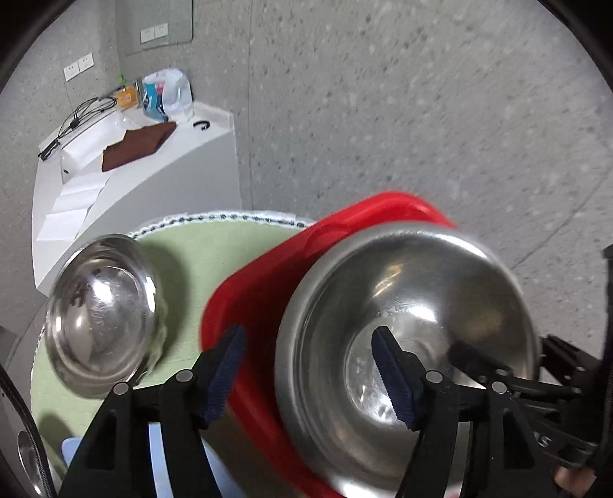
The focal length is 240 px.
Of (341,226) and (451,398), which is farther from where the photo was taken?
(341,226)

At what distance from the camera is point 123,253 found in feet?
0.56

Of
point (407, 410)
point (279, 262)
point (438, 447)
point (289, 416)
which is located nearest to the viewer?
point (438, 447)

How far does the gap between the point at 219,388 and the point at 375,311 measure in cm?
13.5

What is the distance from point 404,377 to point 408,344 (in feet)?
0.36

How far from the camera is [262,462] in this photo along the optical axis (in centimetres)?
13.6

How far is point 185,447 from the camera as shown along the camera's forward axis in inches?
1.58

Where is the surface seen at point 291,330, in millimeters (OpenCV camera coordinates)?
(-7, 29, 108)

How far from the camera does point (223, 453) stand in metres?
0.13

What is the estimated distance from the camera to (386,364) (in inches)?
3.43

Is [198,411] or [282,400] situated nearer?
[198,411]

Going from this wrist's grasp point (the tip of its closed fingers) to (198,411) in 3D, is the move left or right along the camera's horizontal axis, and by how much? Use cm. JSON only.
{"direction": "left", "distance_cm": 3.3}

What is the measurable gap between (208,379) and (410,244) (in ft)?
0.44

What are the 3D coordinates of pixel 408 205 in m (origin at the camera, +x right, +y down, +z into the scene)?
(0.084, -0.053, 0.180)

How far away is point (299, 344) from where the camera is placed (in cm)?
10.7

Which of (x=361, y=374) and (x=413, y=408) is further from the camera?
(x=361, y=374)

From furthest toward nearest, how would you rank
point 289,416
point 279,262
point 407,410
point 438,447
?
point 279,262 > point 289,416 > point 407,410 > point 438,447

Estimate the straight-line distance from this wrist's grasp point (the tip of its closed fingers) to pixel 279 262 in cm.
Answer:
4.3

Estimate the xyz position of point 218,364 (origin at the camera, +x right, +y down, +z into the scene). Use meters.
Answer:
(-0.032, 0.034, 0.076)

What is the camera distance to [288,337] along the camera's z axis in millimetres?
106

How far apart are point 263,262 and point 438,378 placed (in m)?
0.11

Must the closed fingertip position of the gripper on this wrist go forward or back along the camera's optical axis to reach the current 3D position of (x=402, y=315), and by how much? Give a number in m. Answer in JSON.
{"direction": "forward", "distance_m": 0.048}

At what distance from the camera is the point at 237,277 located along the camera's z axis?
135 mm

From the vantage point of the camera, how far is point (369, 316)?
0.18 meters

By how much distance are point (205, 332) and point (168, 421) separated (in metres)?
0.08

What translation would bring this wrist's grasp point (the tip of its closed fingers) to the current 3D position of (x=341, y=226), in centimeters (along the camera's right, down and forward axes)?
(2.3, -6.3, 2.5)
